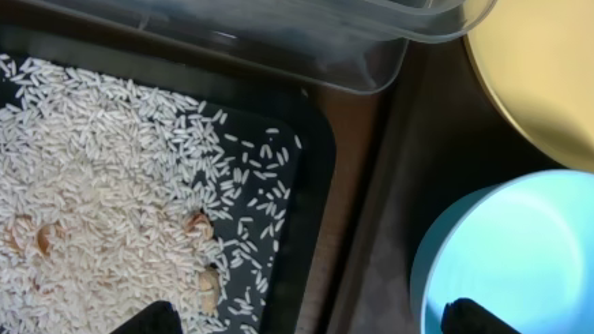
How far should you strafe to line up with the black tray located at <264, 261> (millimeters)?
20 millimeters to the left, approximately.
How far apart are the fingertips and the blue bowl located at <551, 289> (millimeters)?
About 188 millimeters straight-line.
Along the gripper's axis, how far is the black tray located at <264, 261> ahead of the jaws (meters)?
I'd say 0.101 meters.
